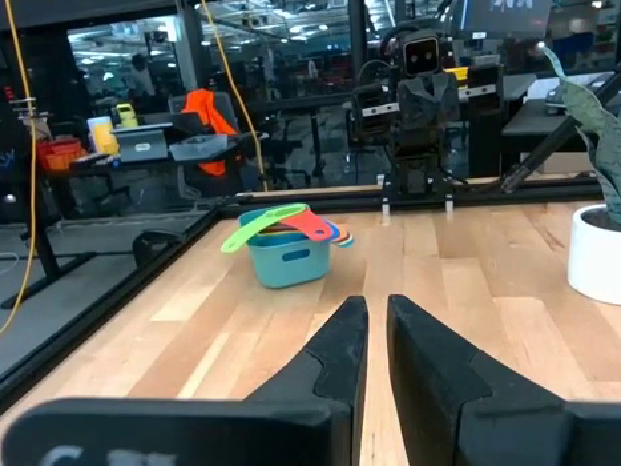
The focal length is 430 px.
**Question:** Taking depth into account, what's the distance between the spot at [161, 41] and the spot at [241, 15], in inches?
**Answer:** Around 27.1 inches.

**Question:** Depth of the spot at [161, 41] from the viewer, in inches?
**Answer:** That's 133.4 inches.

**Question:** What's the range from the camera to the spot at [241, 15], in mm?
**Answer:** 3179 millimetres or so.

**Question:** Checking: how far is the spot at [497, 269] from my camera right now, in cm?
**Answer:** Depth: 49.7 centimetres.

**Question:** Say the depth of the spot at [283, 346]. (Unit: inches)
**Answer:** Looks like 16.2 inches.

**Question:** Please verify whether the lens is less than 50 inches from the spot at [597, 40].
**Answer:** no

